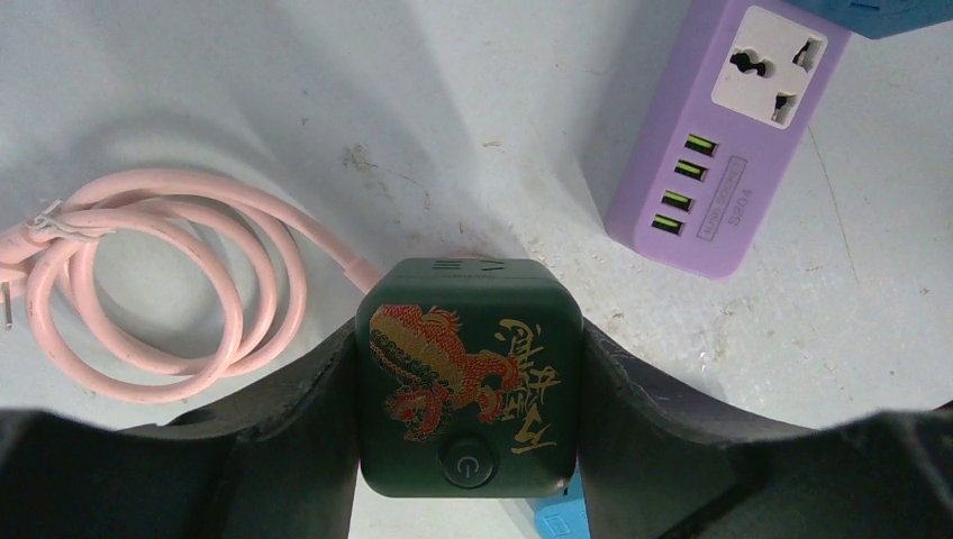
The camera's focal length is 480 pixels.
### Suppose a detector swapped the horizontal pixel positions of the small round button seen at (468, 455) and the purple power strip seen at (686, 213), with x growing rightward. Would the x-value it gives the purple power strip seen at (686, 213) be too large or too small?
too small

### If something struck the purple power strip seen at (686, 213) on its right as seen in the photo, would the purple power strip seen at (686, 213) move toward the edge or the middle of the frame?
the middle

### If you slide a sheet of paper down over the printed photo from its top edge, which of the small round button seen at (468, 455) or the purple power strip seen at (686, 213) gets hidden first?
the purple power strip

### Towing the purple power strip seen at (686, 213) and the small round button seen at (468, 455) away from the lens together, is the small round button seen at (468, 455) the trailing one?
yes

